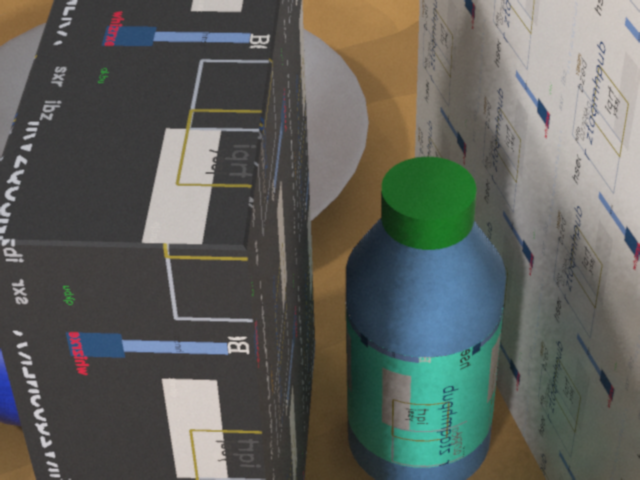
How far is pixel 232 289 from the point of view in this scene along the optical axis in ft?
1.038

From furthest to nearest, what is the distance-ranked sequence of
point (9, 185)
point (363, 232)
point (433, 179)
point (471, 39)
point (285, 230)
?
point (363, 232) → point (471, 39) → point (433, 179) → point (285, 230) → point (9, 185)

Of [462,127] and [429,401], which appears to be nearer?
[429,401]

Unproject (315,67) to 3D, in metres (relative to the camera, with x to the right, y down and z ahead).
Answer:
(-0.002, -0.081, 0.670)

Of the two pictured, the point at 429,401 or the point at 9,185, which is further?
the point at 429,401

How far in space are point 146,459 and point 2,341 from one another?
0.173 ft

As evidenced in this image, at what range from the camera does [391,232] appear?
0.449 meters

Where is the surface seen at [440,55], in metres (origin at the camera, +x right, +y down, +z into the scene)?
(0.044, -0.068, 0.524)

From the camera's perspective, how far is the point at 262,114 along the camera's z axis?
34.0 centimetres

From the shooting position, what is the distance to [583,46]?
39.9cm

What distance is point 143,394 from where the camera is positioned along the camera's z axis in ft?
1.128

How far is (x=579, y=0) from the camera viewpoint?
0.395 metres

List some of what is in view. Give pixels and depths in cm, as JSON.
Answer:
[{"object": "bottle", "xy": [423, 328], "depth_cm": 45.5}]

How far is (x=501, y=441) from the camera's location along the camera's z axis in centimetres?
53.2

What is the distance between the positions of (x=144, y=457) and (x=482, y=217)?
200mm

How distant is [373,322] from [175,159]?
0.150 meters

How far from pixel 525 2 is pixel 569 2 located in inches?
1.30

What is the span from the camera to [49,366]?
33.8 centimetres
